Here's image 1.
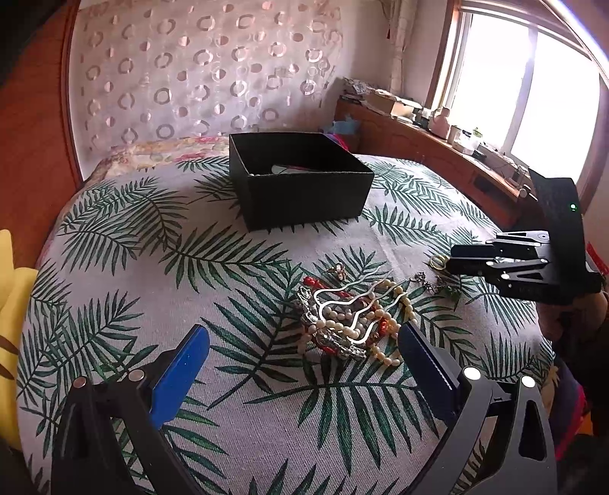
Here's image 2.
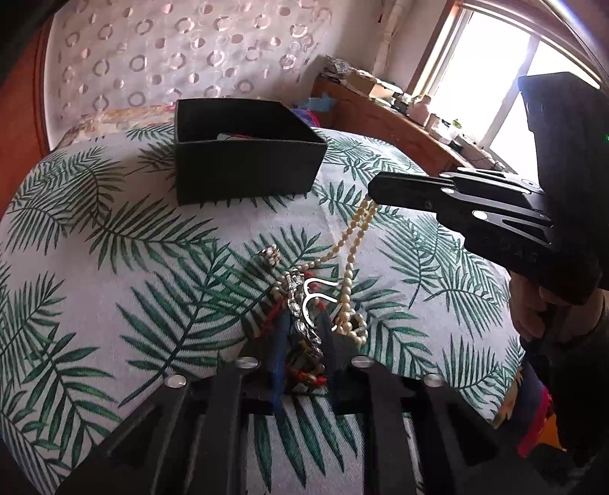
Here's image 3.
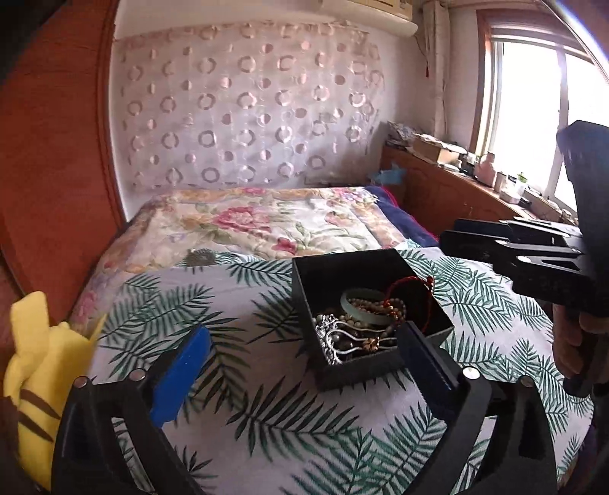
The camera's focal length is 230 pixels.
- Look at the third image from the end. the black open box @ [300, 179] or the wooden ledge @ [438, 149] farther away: The wooden ledge.
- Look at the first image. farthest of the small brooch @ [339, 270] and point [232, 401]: The small brooch @ [339, 270].
